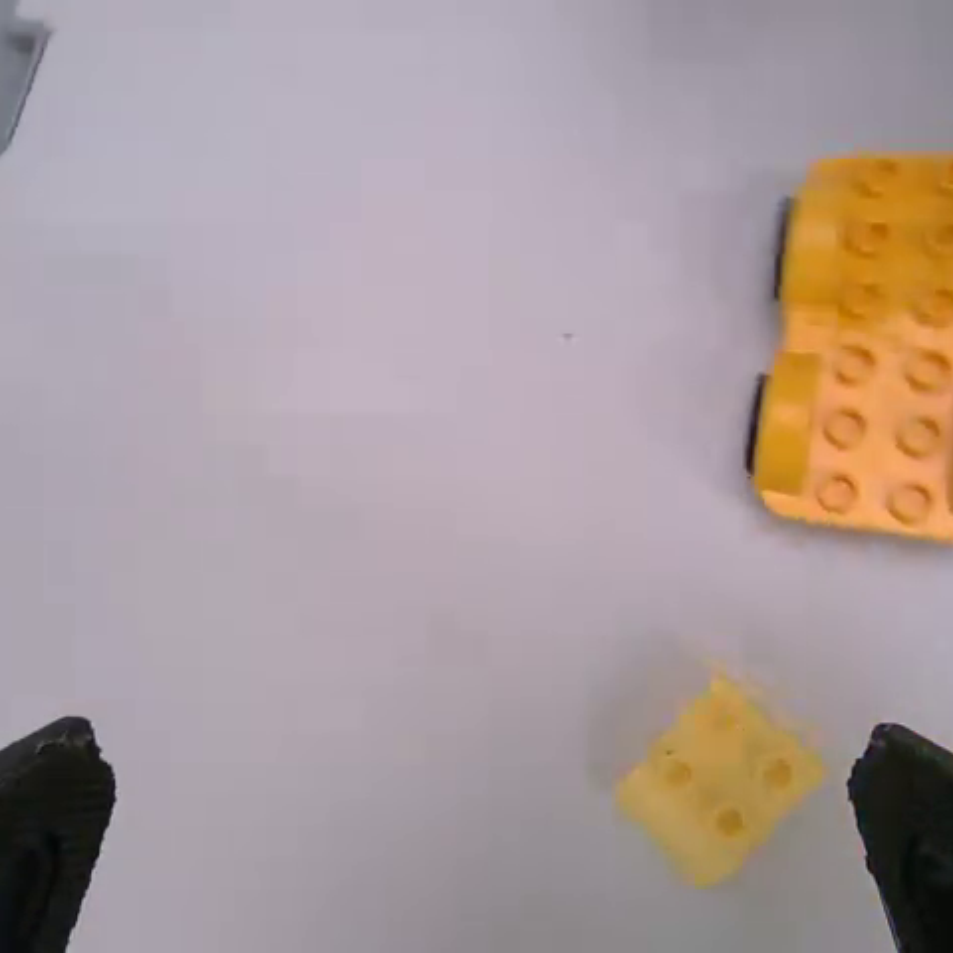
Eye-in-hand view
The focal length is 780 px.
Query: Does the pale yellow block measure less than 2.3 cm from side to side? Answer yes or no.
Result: No.
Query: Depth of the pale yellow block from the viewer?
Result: ~18.7 cm.
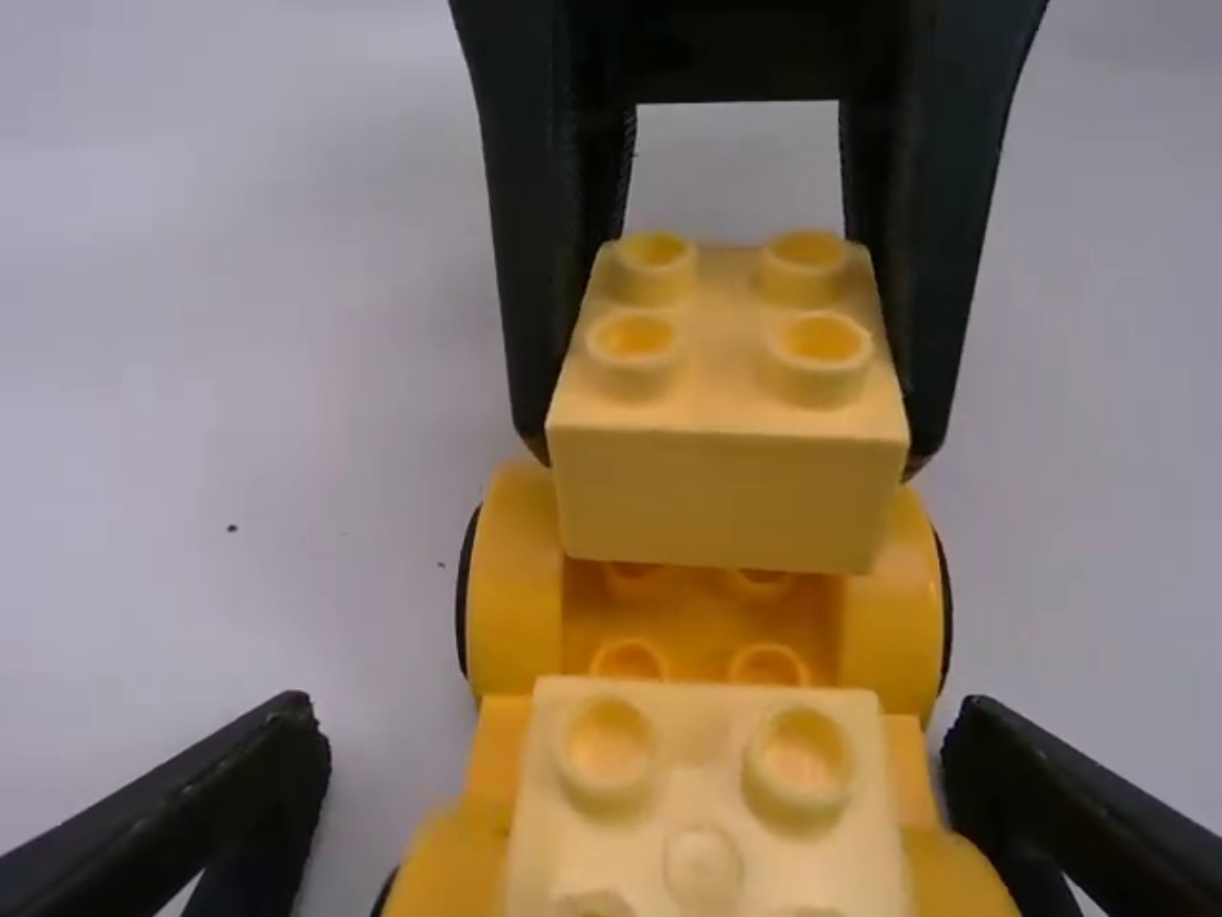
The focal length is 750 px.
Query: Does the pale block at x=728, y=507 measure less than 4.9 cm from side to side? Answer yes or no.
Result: Yes.
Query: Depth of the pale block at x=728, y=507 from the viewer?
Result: ~7.4 cm.
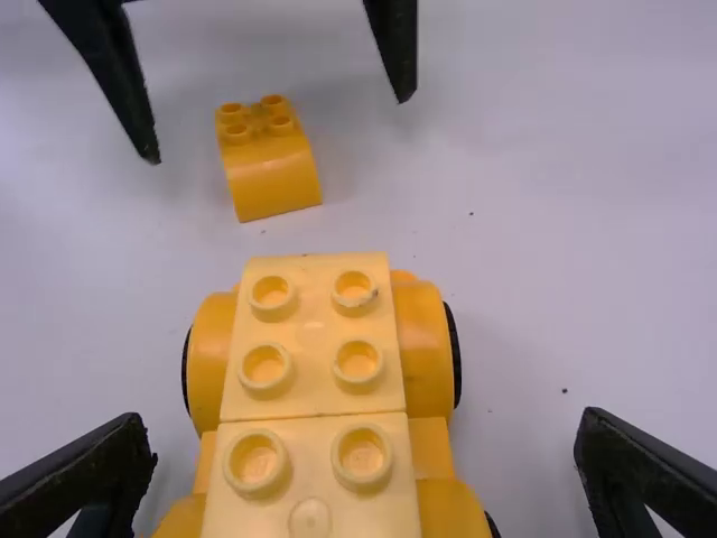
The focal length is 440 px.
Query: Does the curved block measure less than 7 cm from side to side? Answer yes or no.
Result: Yes.
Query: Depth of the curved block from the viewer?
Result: ~15.7 cm.
